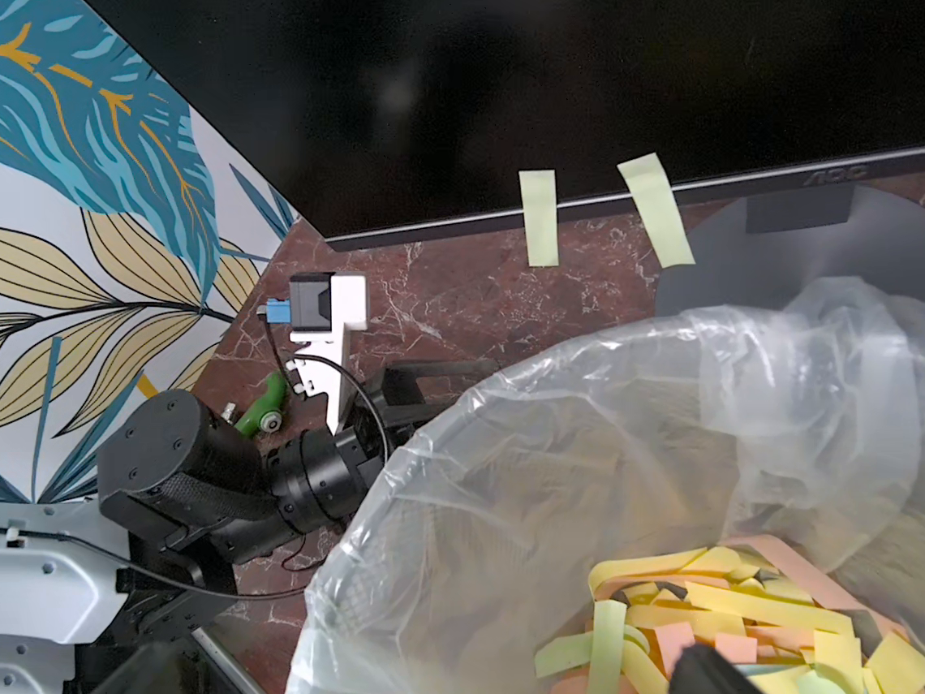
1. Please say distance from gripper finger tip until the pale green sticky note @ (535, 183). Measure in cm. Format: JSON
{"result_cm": 26.3}
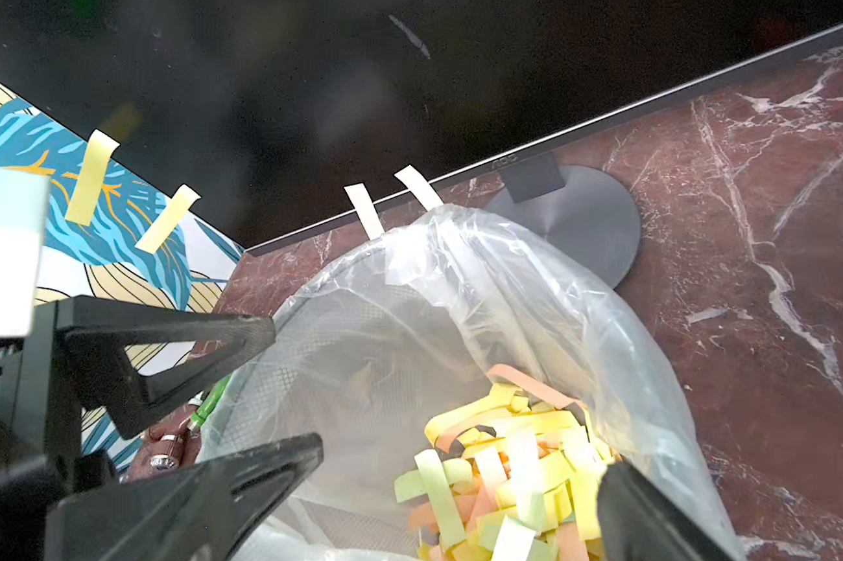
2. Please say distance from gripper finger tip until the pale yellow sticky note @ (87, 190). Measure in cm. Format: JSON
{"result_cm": 39.0}
